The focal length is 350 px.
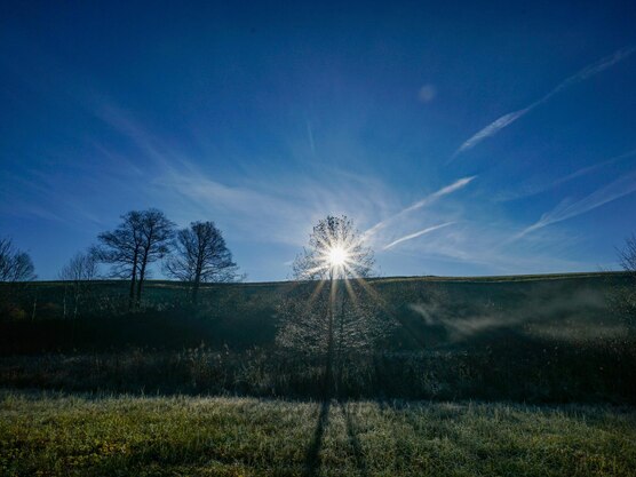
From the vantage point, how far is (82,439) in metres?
6.92

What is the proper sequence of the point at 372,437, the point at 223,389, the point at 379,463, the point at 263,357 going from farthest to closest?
1. the point at 263,357
2. the point at 223,389
3. the point at 372,437
4. the point at 379,463

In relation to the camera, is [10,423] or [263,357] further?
[263,357]

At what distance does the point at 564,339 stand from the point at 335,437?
20.1m

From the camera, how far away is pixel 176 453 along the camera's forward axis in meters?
6.33

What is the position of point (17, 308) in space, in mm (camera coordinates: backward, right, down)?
(-33948, -29123, 6858)

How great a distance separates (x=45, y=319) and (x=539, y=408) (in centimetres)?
3897

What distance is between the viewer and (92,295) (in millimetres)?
43846

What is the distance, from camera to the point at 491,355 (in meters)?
18.4

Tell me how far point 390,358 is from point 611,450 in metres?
12.3

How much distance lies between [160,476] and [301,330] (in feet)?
43.1

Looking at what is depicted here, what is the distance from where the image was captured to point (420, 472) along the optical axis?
5.71m

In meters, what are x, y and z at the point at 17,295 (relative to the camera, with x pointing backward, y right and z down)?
(-39.94, -34.26, 6.63)

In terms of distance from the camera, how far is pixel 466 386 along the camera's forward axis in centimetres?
1480

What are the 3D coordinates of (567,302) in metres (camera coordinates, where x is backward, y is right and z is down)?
(-34.07, 24.78, 6.43)

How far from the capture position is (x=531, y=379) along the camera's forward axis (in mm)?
15028

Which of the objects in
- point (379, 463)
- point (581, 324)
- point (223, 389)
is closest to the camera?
point (379, 463)

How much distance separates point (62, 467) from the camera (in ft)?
18.4

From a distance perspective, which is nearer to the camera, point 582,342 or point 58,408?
point 58,408

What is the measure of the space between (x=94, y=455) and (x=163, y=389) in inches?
392

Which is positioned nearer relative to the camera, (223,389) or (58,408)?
(58,408)

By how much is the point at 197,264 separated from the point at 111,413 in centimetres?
3115

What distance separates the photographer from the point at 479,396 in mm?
14071
